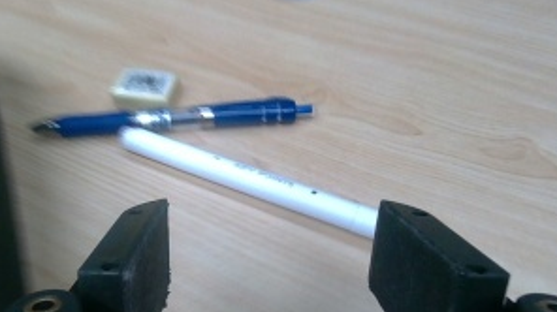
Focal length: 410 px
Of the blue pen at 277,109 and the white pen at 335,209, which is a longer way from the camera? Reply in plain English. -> The blue pen is the more distant one.
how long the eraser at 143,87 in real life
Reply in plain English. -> That's around 34 mm.
